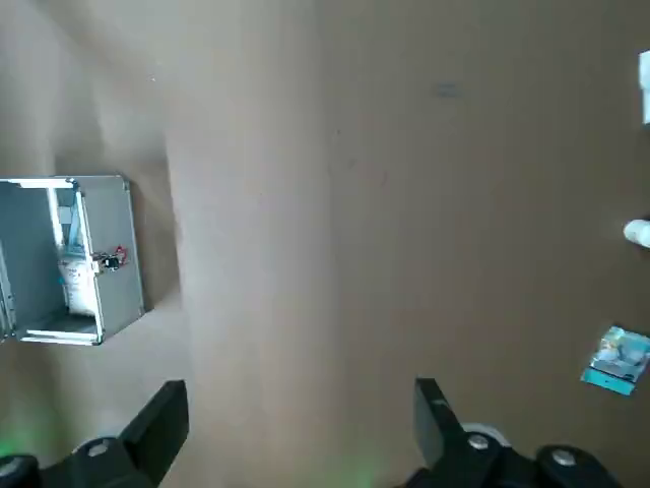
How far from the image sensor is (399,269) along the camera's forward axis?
61.4 centimetres

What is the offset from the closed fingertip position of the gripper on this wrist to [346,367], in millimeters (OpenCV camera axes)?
(43, 151, 510)

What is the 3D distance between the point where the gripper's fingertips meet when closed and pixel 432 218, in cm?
47.4

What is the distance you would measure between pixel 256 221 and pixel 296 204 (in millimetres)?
71

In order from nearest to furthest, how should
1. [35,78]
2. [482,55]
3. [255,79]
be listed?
[482,55], [255,79], [35,78]

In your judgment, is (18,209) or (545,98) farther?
(18,209)

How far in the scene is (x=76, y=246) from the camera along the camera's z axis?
0.69 metres

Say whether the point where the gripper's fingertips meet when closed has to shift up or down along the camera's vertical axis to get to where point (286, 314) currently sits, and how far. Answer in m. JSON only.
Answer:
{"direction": "down", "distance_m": 0.061}

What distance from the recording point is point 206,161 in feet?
2.04

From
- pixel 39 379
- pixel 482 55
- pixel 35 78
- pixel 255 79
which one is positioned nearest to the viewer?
pixel 482 55

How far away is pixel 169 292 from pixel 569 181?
65.4cm

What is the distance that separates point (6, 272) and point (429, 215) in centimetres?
65.1

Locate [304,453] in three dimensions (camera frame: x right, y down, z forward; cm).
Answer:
(-4.1, 38.2, 71.8)

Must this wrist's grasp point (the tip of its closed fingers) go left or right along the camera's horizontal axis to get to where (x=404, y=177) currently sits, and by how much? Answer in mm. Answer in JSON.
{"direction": "right", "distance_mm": 124}

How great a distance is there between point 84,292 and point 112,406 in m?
0.24

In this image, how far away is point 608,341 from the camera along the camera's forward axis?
586mm

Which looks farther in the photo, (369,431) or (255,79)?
(369,431)

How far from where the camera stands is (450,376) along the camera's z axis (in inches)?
25.21

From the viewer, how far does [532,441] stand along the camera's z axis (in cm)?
64.3

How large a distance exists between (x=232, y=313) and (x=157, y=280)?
0.14 m

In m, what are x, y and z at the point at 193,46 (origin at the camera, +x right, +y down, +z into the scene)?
(-0.199, -0.299, 0.586)

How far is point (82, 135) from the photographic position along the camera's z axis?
0.65 meters

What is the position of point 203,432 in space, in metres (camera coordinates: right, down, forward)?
(-0.233, 0.355, 0.742)

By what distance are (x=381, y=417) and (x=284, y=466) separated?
0.705 ft

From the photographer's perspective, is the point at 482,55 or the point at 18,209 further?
the point at 18,209

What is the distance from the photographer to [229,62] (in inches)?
22.96

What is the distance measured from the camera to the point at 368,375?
66.3 centimetres
